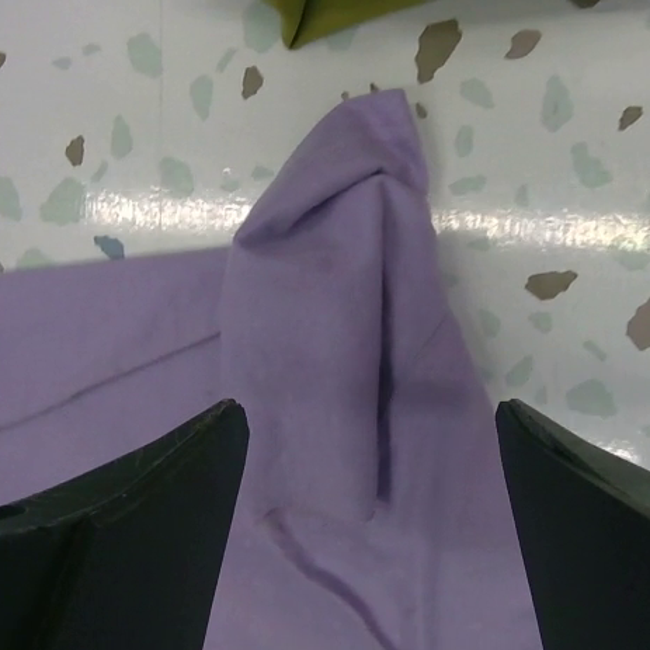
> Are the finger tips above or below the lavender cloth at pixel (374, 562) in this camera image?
above
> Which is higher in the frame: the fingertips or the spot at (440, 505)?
the fingertips
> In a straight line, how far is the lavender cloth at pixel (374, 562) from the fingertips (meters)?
0.122 m
